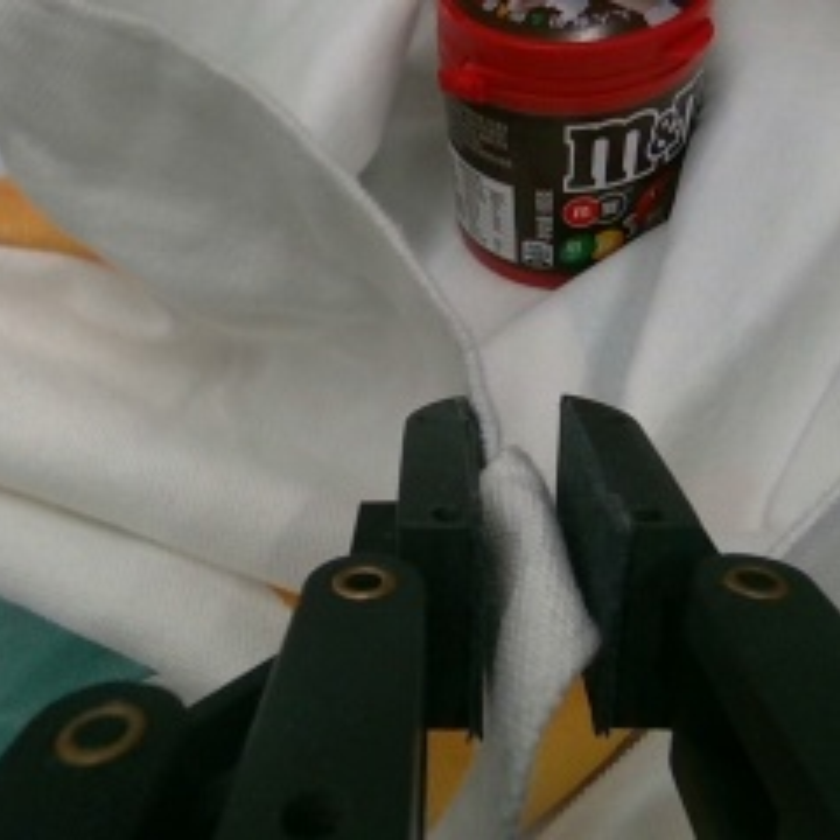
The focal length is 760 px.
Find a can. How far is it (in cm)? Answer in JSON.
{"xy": [568, 75], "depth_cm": 15.8}
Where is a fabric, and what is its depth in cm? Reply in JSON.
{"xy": [106, 425], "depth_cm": 11.5}
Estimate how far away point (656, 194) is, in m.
0.189
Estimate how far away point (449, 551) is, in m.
0.074
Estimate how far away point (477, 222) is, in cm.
20.5
